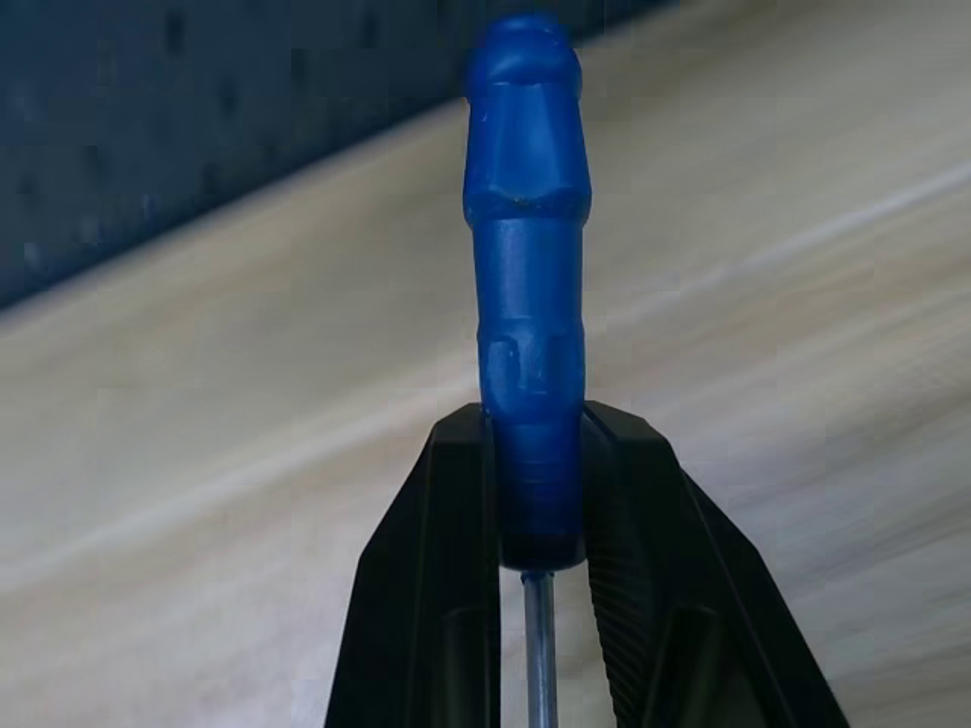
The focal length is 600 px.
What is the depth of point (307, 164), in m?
0.23
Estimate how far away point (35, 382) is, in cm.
24.0
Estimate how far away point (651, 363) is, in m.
0.17
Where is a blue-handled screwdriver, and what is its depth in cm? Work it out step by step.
Position in the image: (525, 288)
Edges: (480, 371), (583, 371)
Size in pixels = 583 - 480 = 103 px
True size ≈ 1.6 cm
Depth = focal length * true size / size in pixels = 600 * 1.6 / 103 = 9.3 cm
